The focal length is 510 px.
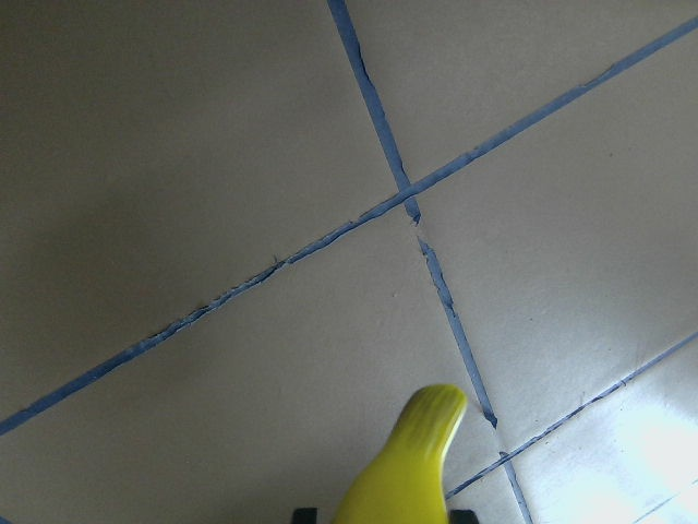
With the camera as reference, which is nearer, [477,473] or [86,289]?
[86,289]

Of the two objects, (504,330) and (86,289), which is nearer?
(86,289)

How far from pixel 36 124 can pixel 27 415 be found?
0.205 meters

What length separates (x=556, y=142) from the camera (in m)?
0.416

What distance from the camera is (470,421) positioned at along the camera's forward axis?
54.9cm

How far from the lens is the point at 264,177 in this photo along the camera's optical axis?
0.339m

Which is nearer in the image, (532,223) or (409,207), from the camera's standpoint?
(409,207)

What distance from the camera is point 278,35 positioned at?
302mm

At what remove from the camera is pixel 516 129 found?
15.57 inches

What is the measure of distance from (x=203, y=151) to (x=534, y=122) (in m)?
0.254

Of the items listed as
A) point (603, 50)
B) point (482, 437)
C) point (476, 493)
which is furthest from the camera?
point (476, 493)

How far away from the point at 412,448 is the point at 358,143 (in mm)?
223

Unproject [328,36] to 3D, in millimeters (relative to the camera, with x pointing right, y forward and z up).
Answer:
(-13, 312, 141)

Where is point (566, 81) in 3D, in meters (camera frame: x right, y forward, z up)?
(0.168, 0.392, 0.142)

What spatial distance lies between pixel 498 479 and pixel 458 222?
0.377 m

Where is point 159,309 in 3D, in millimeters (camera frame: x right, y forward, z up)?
(-132, 354, -31)

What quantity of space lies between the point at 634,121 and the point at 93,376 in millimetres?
479

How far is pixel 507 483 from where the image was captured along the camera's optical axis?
0.637 metres

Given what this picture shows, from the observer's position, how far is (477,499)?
0.629 m

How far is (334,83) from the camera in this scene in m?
0.327

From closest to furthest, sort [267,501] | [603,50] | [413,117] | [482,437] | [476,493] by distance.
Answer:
[413,117], [603,50], [267,501], [482,437], [476,493]

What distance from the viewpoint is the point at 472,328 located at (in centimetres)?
48.2

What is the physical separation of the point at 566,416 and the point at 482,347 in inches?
8.01
